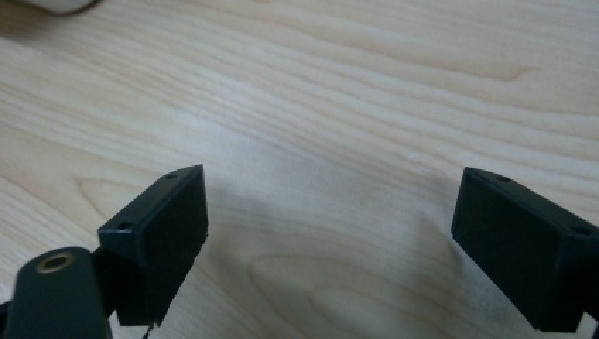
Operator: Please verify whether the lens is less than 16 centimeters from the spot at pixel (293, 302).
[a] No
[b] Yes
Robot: [b]
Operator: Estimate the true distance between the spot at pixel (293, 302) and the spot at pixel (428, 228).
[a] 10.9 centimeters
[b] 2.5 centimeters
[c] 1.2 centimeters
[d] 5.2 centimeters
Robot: [d]
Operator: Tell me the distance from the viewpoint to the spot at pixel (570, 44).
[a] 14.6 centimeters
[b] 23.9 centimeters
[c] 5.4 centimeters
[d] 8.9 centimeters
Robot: [a]
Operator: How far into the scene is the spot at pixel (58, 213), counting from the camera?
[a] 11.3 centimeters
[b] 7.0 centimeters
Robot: [a]
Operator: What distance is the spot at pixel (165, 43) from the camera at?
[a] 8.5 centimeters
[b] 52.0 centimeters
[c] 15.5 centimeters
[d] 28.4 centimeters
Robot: [c]
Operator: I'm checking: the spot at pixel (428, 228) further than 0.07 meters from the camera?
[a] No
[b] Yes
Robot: [b]
